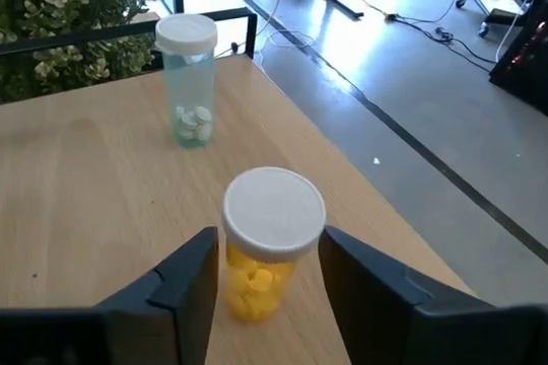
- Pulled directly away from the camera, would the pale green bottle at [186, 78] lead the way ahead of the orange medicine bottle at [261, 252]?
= yes
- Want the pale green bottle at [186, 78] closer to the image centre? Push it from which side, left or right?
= left
